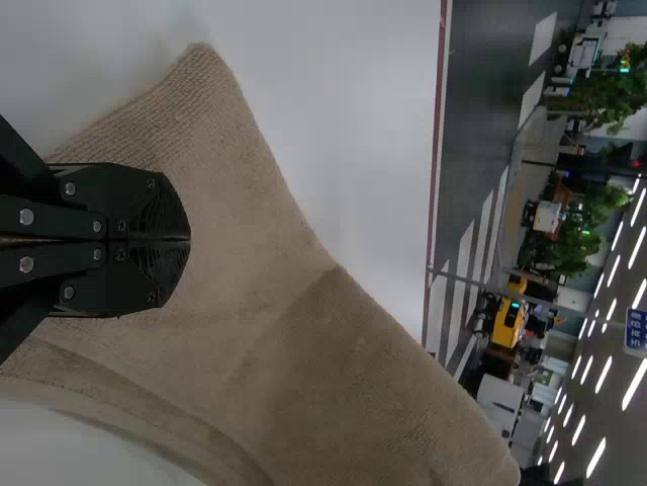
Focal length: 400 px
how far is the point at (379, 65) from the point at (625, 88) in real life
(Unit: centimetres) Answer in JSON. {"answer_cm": 937.8}
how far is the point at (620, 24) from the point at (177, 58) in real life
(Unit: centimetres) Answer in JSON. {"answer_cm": 1466.6}
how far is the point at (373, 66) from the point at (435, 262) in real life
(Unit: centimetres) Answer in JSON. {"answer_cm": 370.2}
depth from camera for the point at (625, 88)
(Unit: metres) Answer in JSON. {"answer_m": 7.404}
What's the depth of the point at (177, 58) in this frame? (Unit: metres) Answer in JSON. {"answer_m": 0.216}
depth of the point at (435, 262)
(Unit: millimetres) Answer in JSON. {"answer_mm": 3917}
